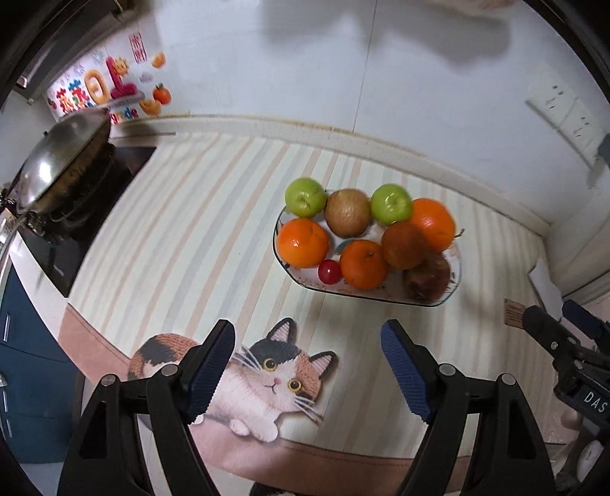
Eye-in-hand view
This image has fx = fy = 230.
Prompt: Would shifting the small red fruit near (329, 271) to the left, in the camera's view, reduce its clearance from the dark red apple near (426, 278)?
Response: No.

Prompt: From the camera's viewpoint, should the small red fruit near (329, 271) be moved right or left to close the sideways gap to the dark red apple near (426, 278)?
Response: Right.

